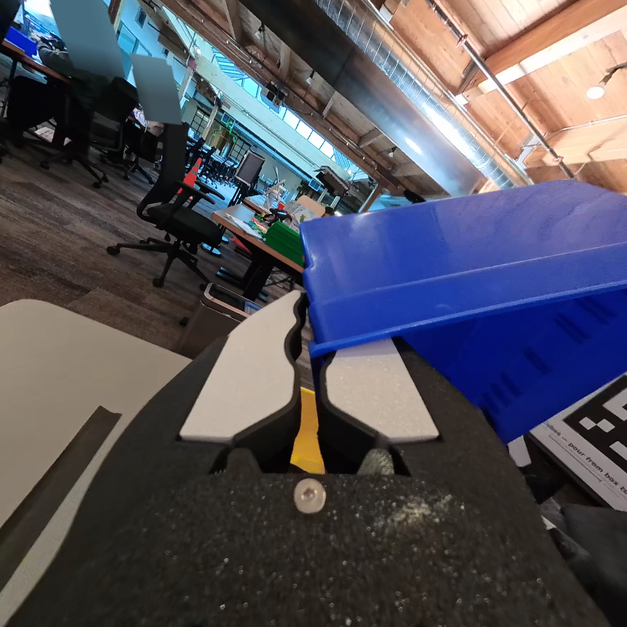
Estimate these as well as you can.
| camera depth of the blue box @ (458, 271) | 11 cm |
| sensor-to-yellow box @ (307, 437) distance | 36 cm |
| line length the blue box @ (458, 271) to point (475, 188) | 499 cm |
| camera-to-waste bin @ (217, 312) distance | 132 cm |
